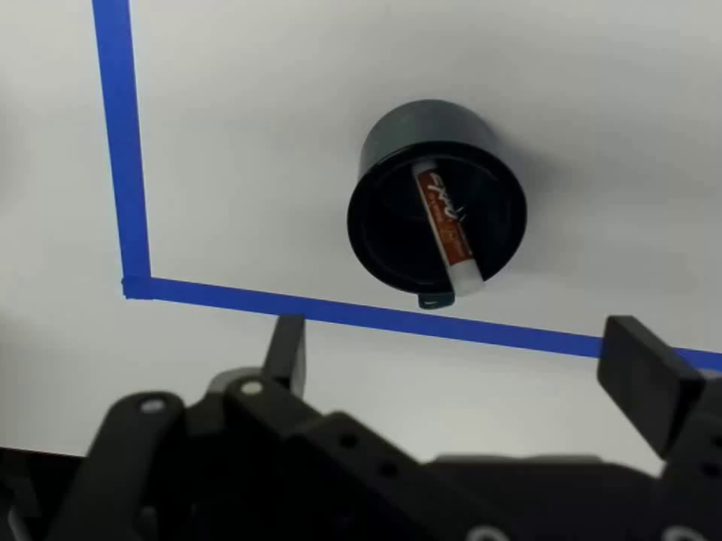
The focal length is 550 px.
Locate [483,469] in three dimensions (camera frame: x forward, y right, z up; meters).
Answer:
(0.094, 0.021, -0.034)

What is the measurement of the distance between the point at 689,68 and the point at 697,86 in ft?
0.05

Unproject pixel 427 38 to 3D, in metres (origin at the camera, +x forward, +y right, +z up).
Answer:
(0.351, 0.042, 0.147)

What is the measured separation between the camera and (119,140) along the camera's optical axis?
39.7 cm

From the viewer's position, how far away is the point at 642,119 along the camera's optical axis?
1.239ft

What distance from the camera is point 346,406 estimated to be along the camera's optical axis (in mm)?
550

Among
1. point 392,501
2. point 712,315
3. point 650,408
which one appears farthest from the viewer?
point 712,315

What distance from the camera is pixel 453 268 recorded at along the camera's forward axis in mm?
329

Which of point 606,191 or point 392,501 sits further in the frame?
point 606,191

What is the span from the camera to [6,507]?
1151 millimetres

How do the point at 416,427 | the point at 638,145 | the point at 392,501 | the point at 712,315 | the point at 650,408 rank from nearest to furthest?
the point at 392,501 → the point at 650,408 → the point at 638,145 → the point at 712,315 → the point at 416,427

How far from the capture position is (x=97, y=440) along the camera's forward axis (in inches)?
3.79

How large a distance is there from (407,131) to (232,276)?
213 mm

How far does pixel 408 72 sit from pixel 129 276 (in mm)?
285

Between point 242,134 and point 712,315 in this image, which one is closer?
point 242,134

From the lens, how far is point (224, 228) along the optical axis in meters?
0.44

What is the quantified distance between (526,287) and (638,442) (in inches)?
9.33

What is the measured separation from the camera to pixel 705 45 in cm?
35.0

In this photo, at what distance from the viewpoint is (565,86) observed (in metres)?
0.37

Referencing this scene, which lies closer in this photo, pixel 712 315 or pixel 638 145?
pixel 638 145

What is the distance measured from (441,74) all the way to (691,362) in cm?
34.7

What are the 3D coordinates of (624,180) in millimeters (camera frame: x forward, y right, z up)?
(403, 189, 65)

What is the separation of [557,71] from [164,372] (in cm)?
42.6
